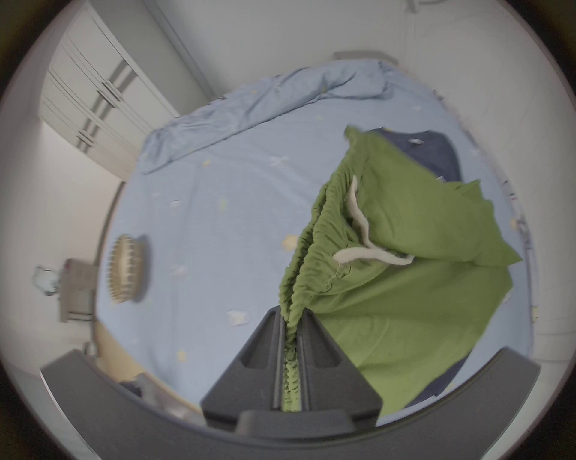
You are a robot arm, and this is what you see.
What is the distance between the camera and the point at (307, 97)? Tell me briefly. Roughly 0.476 metres from the viewpoint.
Relative to the camera, is the point at (212, 110) farther off than the point at (312, 115)? yep
Of the two, the point at (218, 270) and the point at (350, 106), which is closest to the camera? Tell me briefly. The point at (218, 270), it seems.
The point at (236, 182) and the point at (250, 133): which is further from the camera? Answer in a sentence. The point at (250, 133) is further away.
What is the true 3D distance from the point at (236, 182) to the point at (312, 115)? Answer in a sentence. It comes to 0.350 metres.
Between the point at (350, 106) and the point at (212, 110), what's the distance? Tell me briefly. Straight line: 0.656 metres.
